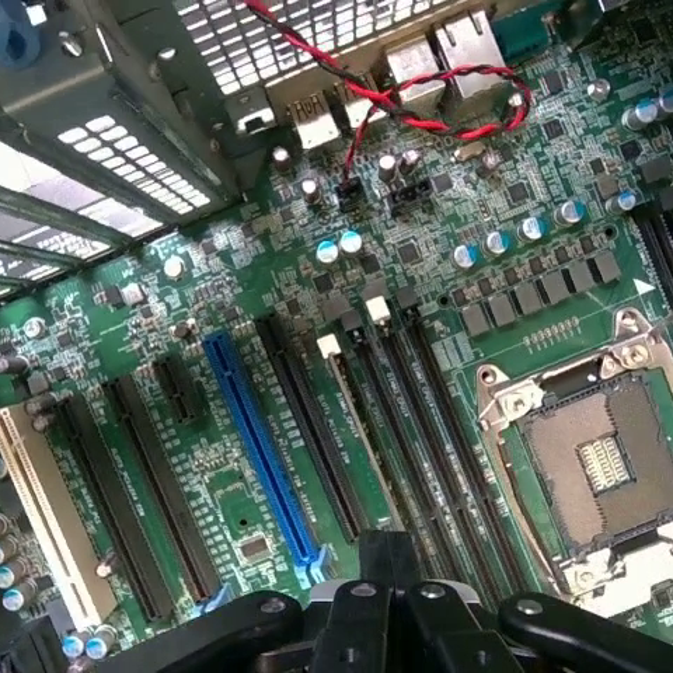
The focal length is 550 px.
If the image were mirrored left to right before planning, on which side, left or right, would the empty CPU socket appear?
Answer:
left
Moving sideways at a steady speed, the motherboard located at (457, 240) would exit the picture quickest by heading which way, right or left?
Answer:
right
